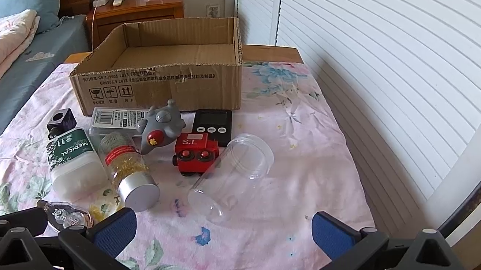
With the gripper camera view in mind, would the grey toy be wider than 3 cm?
Yes
Does the red toy truck have a width smaller than 10 cm?
Yes
Which way does the box at pixel (133,80) need to move, left or right, to be horizontally centred in the photo?
Right
To get to the box at pixel (133,80), does the grey toy need to travel up or down in the frame?
Up
Tell me if the red toy truck is up or down from the box at pixel (133,80) in this photo.
Down
